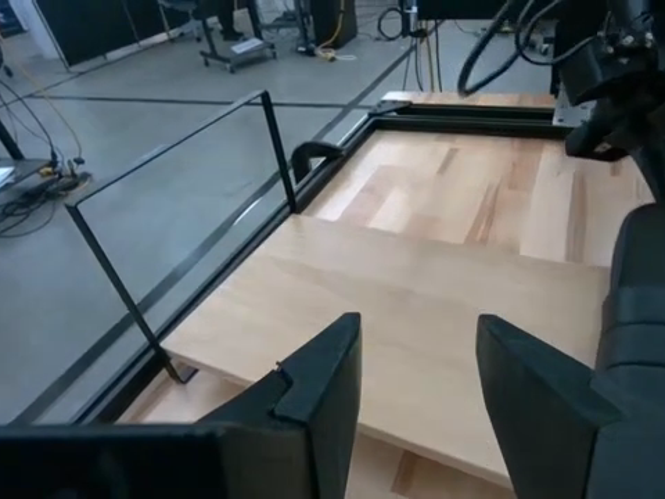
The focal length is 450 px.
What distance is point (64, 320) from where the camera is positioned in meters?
1.87

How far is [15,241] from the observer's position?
8.000 ft

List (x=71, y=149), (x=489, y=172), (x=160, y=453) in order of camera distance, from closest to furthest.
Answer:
(x=160, y=453) < (x=489, y=172) < (x=71, y=149)

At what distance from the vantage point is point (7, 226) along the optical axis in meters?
2.57

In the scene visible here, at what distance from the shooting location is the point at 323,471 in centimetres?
6.7

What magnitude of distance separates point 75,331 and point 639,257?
1.95 m

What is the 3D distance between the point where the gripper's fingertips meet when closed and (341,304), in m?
0.27

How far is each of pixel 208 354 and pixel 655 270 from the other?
0.32 metres

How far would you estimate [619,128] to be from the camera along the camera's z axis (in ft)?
1.17

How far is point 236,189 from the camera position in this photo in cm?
250.9

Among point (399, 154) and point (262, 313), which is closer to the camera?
point (262, 313)

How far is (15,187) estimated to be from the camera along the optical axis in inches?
107.33

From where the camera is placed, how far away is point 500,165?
59.2cm

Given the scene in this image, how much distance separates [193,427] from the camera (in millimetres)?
37

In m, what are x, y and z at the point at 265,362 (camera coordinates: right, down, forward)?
(-0.049, 0.084, 0.340)

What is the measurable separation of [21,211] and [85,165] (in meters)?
0.52

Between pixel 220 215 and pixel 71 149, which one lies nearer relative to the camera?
pixel 220 215

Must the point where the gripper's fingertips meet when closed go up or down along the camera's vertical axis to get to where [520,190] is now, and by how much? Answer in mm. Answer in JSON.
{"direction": "up", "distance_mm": 94}

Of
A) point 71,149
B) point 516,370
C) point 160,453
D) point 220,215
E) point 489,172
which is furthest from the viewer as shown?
point 71,149

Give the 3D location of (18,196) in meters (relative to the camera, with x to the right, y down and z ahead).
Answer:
(-1.758, -0.301, 2.711)

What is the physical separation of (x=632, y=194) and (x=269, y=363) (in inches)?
17.81

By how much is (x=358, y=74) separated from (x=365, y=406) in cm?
375.7

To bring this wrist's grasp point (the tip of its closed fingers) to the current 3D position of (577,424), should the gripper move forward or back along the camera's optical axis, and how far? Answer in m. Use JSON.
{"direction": "back", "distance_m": 0.049}

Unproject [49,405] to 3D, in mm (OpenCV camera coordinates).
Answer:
(-908, 504, 1534)

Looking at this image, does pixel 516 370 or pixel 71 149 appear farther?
pixel 71 149

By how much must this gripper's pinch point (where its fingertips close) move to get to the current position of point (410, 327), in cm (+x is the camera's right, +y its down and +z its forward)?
(3.9, 4.0, 23.1)

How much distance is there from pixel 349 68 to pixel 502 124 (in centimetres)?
349.4
